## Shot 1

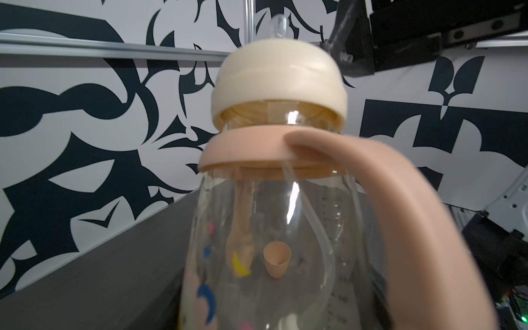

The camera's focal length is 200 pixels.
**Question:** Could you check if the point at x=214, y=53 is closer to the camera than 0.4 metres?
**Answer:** No

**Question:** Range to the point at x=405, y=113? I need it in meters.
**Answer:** 0.603

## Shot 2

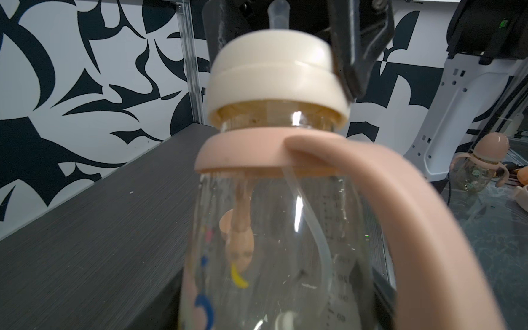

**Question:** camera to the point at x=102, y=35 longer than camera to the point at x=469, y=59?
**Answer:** Yes

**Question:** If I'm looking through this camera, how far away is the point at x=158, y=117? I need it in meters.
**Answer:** 0.725

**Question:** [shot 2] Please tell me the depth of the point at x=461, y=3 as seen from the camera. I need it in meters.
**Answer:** 0.247

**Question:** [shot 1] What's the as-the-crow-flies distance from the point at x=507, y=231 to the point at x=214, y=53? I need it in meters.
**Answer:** 0.798

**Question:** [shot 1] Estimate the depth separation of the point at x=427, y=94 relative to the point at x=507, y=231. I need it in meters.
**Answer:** 0.258

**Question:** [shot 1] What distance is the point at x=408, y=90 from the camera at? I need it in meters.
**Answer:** 0.578

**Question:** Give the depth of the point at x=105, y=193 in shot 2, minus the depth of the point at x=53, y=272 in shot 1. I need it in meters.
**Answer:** 0.078

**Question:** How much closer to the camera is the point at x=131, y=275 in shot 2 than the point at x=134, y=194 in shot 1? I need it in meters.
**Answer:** 0.217

